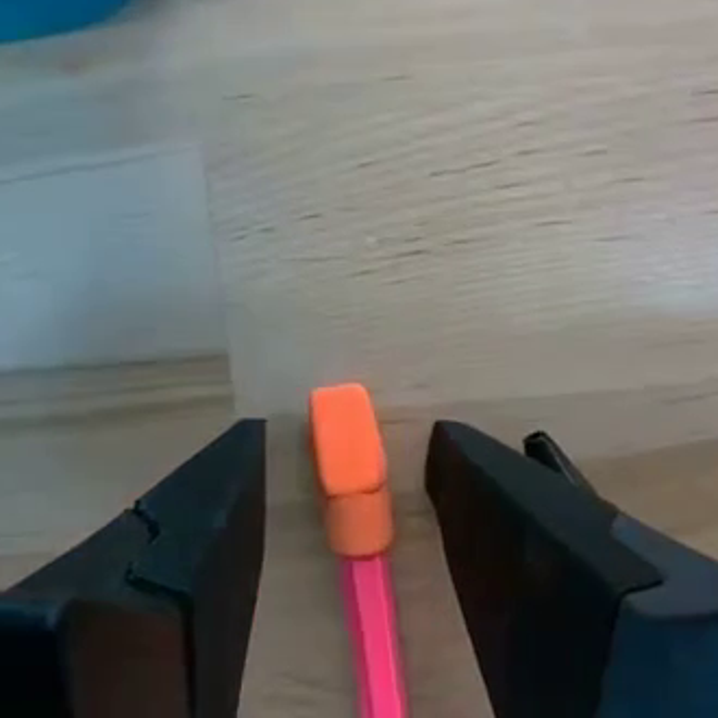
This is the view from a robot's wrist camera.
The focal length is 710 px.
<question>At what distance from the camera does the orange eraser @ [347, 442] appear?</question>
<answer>10.2 centimeters</answer>
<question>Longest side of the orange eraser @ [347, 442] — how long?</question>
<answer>1.6 centimeters</answer>
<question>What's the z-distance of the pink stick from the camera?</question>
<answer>10.5 centimeters</answer>
